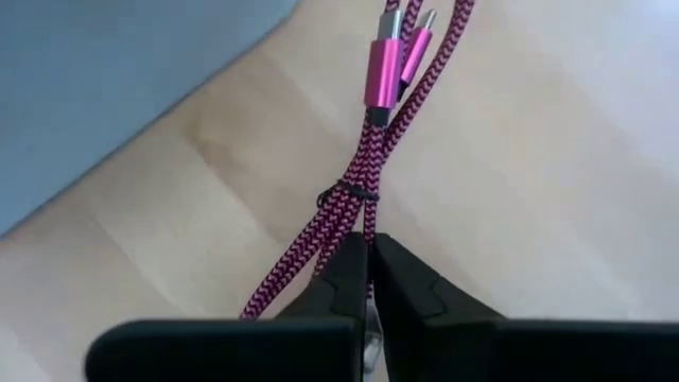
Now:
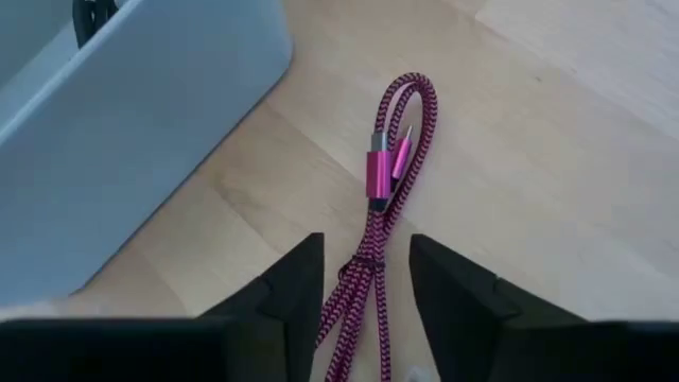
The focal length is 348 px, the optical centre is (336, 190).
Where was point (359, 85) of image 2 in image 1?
[367, 48]
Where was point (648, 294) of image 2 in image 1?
[605, 294]
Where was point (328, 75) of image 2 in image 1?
[334, 30]
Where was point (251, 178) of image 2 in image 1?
[234, 133]
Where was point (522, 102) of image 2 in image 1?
[527, 99]
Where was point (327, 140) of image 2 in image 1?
[326, 103]
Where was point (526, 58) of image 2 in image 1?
[536, 55]
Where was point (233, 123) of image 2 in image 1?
[219, 64]
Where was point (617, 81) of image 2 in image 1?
[611, 94]
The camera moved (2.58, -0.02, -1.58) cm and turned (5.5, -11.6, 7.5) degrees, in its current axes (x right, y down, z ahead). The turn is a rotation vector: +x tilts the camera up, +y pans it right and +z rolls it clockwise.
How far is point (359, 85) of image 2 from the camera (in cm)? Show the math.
Same point in image 1: (367, 48)
Lens distortion: small
With the camera's turn undone = (367, 48) rotated by (-5.5, 11.6, -7.5) degrees = (421, 74)
Parallax in x = 421 - 359 = 62 px
Pixels from centre = 421 - 336 = 85 px
Depth = (focal length * move right - pixels from centre * move ahead) / parallax = (348 * 2.58 - 85 * (-1.58)) / 62 = (897.84 - (-134.3)) / 62 = 1032.14 / 62 = 16.6 cm
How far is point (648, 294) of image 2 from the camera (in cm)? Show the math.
Same point in image 1: (605, 294)
Lens distortion: small
With the camera's turn undone = (605, 294) rotated by (-5.5, 11.6, -7.5) degrees = (772, 308)
Parallax in x = 772 - 648 = 124 px
Pixels from centre = 772 - 336 = 436 px
Depth = (focal length * move right - pixels from centre * move ahead) / parallax = (348 * 2.58 - 436 * (-1.58)) / 124 = (897.84 - (-688.88)) / 124 = 1586.72 / 124 = 12.8 cm
